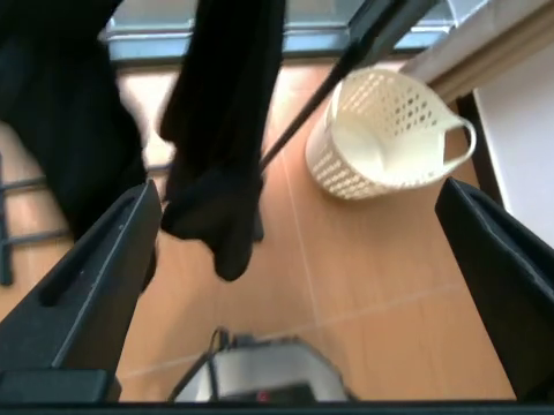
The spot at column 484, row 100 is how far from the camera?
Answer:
Approx. 149cm.
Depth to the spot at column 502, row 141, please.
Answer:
Approx. 145cm.
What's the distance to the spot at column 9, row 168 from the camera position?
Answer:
Approx. 112cm.
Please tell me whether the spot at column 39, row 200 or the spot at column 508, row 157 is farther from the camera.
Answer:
The spot at column 508, row 157.
